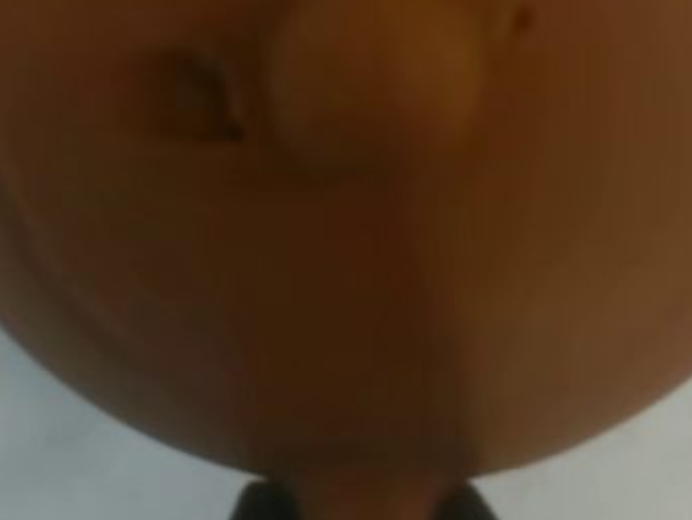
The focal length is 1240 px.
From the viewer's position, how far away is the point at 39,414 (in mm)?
191

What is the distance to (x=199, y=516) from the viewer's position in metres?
0.20

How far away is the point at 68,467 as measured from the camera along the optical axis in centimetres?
19.6

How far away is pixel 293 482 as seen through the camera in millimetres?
105

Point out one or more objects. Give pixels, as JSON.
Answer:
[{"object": "teapot", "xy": [375, 74]}]

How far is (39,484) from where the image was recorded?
0.20 metres

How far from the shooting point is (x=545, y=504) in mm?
194

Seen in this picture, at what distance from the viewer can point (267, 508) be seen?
111 millimetres

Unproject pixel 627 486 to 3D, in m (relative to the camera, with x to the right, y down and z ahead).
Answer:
(0.043, 0.034, 0.191)

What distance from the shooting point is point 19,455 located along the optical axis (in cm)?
19.5
